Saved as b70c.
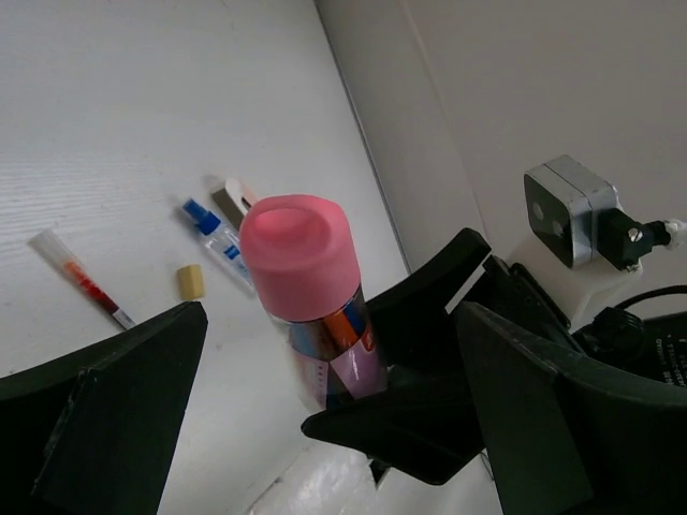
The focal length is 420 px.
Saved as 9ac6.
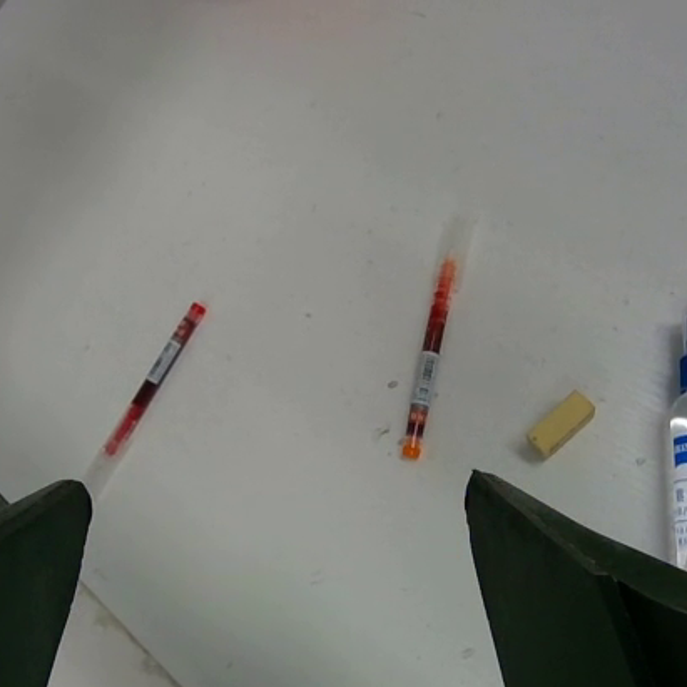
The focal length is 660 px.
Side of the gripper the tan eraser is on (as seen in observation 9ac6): right
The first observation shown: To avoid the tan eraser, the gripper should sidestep right.
